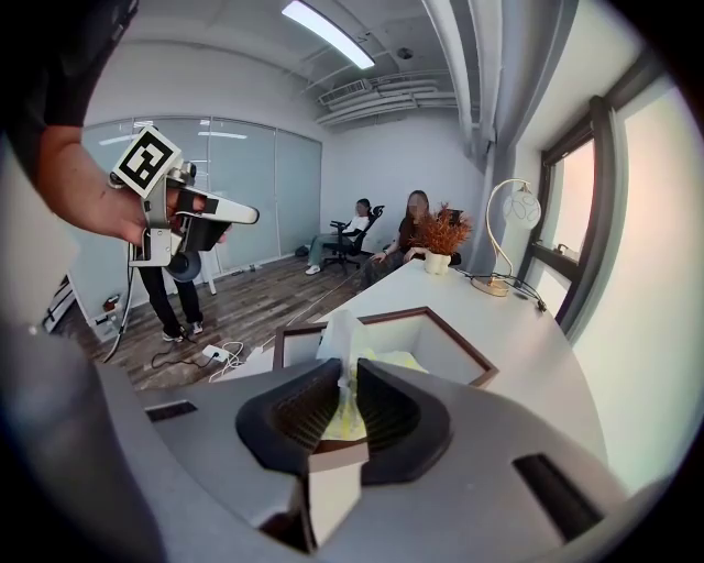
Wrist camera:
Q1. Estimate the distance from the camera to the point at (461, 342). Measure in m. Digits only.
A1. 0.15

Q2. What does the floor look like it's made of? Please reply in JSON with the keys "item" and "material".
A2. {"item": "floor", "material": "wood or wood-look planks"}

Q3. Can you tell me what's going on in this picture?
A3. A gripper holds something thin and white with yellow over an open box on a white table, while a hand holds another device with a square black-and-white marker and people sit in the background of an office-like room.

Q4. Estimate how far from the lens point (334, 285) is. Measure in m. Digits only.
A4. 2.18

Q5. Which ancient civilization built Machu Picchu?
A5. The Inca

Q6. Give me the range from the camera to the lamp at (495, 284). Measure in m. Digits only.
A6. 0.51

